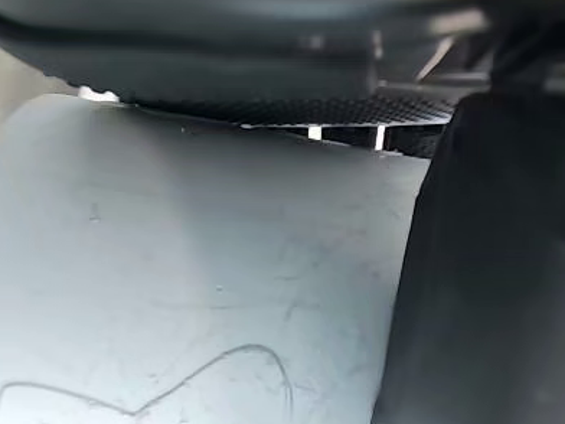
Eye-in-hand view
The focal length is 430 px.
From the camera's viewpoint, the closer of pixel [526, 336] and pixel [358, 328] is pixel [526, 336].
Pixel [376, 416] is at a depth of 0.062 m.
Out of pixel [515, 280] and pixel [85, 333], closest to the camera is pixel [515, 280].
